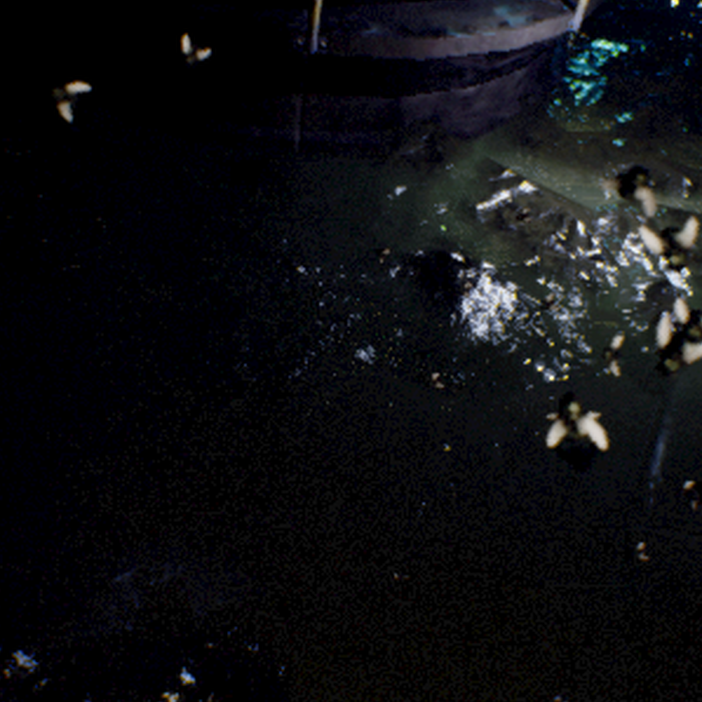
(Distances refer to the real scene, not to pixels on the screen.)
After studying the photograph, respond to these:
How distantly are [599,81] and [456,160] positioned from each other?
5.86ft

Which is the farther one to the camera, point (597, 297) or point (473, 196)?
point (473, 196)

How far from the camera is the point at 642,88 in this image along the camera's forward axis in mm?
5517

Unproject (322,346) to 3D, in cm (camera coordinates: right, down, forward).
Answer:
(-13, -4, 357)

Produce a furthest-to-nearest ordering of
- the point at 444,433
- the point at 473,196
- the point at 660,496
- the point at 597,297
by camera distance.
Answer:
the point at 473,196 → the point at 597,297 → the point at 444,433 → the point at 660,496

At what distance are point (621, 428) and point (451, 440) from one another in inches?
32.9

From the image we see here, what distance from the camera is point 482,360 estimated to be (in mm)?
3555

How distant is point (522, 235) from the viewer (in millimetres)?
4033

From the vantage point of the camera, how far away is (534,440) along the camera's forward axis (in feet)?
11.1

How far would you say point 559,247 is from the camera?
396 centimetres

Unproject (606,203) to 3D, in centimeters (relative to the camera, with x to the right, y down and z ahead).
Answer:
(161, -94, 460)

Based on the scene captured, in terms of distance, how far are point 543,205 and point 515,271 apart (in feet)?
1.48

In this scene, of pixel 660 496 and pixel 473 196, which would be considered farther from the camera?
pixel 473 196

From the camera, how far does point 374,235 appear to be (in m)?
4.16

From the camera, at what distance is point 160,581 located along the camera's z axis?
2.70m

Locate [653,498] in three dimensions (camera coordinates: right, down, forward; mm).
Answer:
(1239, 590, 3074)

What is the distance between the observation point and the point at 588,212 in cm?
432

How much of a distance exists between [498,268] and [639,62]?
339cm

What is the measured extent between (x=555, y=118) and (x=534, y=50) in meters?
0.71

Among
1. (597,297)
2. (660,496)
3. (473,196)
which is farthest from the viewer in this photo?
(473,196)

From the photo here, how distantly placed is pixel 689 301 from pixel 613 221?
60 centimetres

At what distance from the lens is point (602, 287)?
3935 millimetres

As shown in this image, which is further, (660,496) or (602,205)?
(602,205)
